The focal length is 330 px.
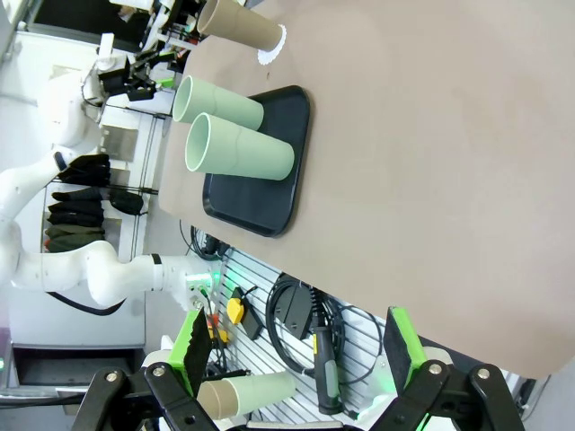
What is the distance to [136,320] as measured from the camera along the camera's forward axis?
4473 millimetres

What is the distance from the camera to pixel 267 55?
0.63 metres

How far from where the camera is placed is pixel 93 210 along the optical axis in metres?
3.56

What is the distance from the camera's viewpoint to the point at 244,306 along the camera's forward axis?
84.6cm

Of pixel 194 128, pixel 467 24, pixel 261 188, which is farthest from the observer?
pixel 261 188

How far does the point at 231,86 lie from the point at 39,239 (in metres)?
4.18

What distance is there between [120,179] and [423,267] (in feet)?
14.33

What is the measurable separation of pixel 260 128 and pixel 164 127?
12.935 feet

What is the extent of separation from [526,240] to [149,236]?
4403mm

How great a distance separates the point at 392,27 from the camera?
386 mm

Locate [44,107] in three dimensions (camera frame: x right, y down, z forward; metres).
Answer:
(-0.504, -0.241, 0.507)

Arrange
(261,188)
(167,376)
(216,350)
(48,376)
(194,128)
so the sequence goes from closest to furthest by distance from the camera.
(167,376)
(194,128)
(261,188)
(216,350)
(48,376)

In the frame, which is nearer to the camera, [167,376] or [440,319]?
[167,376]

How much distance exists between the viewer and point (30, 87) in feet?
9.63

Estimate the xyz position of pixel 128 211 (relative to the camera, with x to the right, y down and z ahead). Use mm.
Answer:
(-2056, -162, 3832)

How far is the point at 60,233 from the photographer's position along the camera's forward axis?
10.996ft

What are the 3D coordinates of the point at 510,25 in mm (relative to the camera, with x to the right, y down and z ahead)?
(249, -223, 254)

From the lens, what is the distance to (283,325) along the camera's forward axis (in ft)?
2.43

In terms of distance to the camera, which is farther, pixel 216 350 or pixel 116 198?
pixel 116 198

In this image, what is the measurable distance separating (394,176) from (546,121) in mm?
194

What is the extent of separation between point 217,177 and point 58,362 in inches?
213.18

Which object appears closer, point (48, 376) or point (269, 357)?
point (269, 357)

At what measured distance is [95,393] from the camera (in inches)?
3.19
